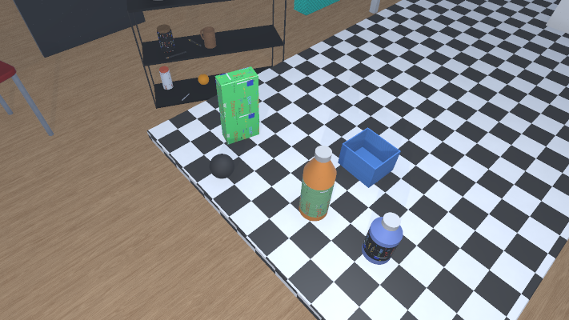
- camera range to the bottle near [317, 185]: 65.5cm
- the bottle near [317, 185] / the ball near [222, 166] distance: 23.1cm
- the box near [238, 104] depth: 80.5cm
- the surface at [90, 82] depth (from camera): 240.1cm
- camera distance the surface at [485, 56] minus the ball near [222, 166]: 41.3cm
